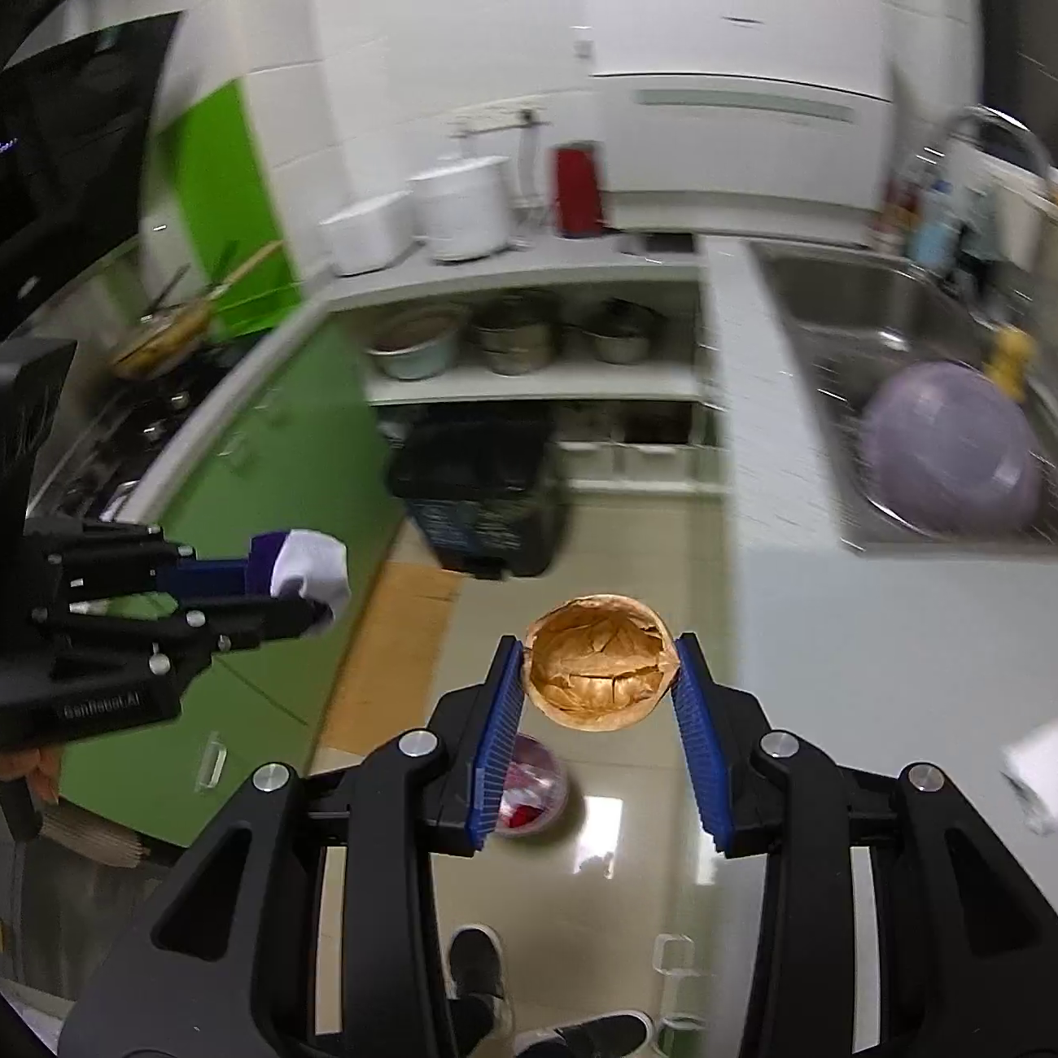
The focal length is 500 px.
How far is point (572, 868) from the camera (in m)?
0.885
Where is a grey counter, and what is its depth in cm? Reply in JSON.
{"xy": [919, 651], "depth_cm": 29.6}
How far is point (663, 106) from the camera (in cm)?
63.8
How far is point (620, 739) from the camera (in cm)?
107.8
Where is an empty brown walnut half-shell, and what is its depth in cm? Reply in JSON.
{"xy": [600, 662], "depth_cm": 11.8}
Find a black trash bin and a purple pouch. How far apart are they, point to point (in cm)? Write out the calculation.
Black trash bin: pixel (476, 496), depth ≈ 113.4 cm
Purple pouch: pixel (306, 562), depth ≈ 16.7 cm
Offset in the image plane ≈ 18.2 cm
Depth offset = 113.4 − 16.7 = 96.7 cm
Total distance = √(offset in the image plane² + depth offset²) = √(18.2² + 96.7²) = 98.4 cm
